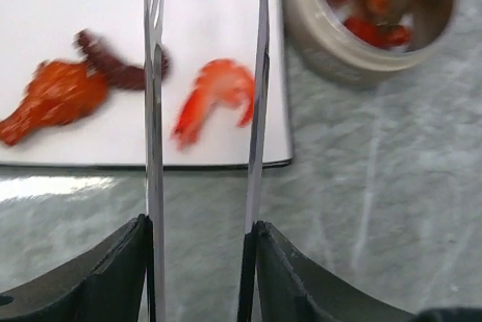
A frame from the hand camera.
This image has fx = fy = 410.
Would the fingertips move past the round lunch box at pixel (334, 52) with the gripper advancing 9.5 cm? no
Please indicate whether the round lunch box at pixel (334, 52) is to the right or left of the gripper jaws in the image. right
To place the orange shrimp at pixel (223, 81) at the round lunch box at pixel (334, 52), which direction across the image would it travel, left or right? right
